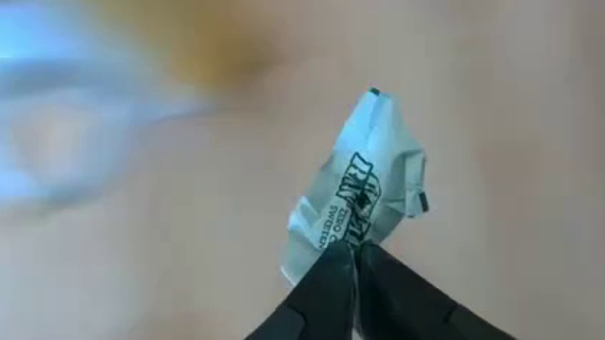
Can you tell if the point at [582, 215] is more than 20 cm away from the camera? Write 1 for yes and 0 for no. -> 0
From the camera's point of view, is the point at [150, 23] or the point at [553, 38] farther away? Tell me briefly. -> The point at [150, 23] is further.
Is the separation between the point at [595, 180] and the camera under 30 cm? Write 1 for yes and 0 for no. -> 1
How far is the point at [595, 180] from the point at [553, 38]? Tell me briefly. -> Approximately 5.3 cm.
